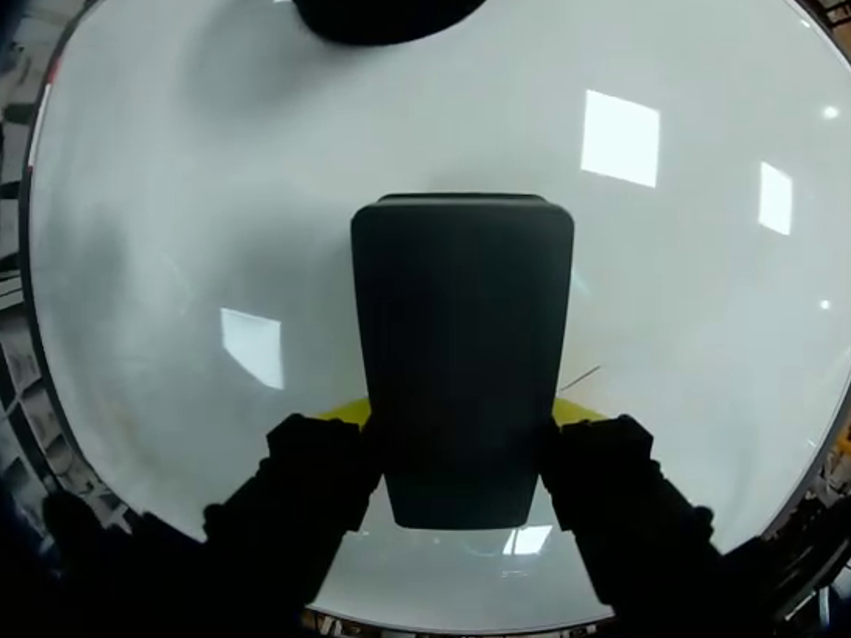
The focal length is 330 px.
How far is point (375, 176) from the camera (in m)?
0.101
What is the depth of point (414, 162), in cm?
10.0
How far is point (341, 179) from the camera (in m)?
0.101
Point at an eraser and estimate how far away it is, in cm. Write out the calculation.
Position in the image: (462, 352)
Edge pixels: (364, 361), (559, 361)
Size in the image = 559 − 364 = 195 px
Actual size ≈ 4.9 cm
Depth = focal length × actual size / size in the image = 330 × 4.9 / 195 = 8.3 cm
